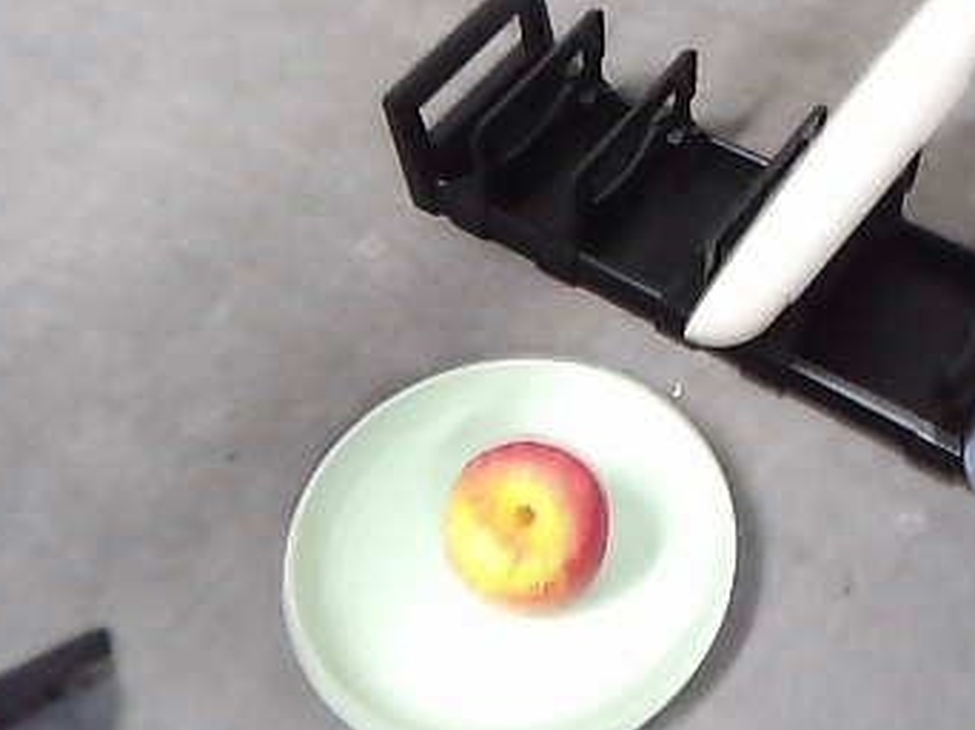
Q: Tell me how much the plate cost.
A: Can't tell from the photo.
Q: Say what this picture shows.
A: It shows a red and yellow fruit on a pale green plate, next to a black rack holding a white object.
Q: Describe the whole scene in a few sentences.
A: A red and yellow fruit that looks like an apple sits on a pale green plate on a grey surface. Behind it is a black rack with upright dividers, and a long white object rests in the rack. A dark object pokes into view at the lower left corner.
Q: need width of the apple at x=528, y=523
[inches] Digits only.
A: 2.6
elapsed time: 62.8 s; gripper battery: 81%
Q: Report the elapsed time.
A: The elapsed time is 62.8 s.
